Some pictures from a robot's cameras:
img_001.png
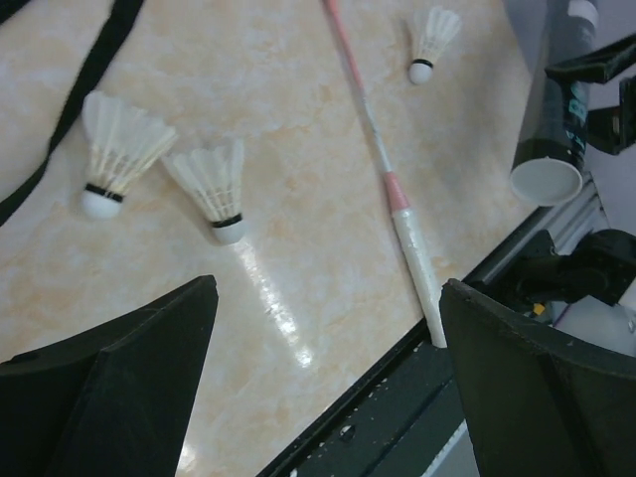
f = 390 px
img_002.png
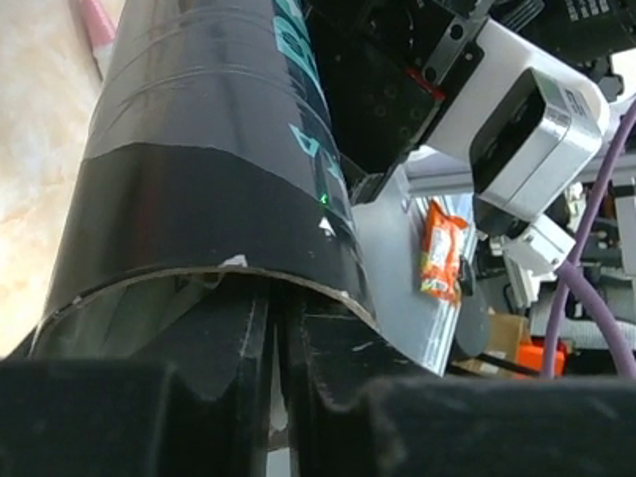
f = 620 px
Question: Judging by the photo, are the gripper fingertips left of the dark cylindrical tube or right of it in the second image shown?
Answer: right

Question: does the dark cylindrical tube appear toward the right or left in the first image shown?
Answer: right

